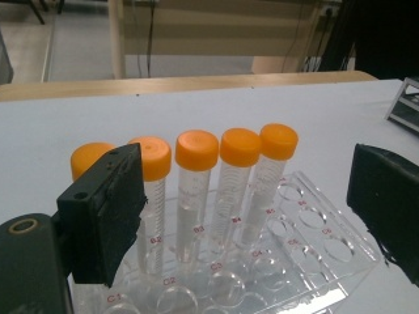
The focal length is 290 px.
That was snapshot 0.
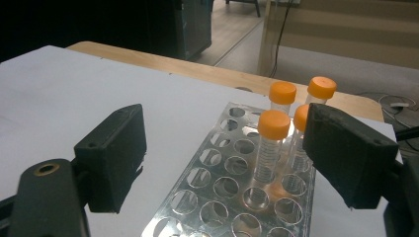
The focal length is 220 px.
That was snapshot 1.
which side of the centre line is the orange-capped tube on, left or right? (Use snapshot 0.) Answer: Left.
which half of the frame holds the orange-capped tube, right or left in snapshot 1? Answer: Right.
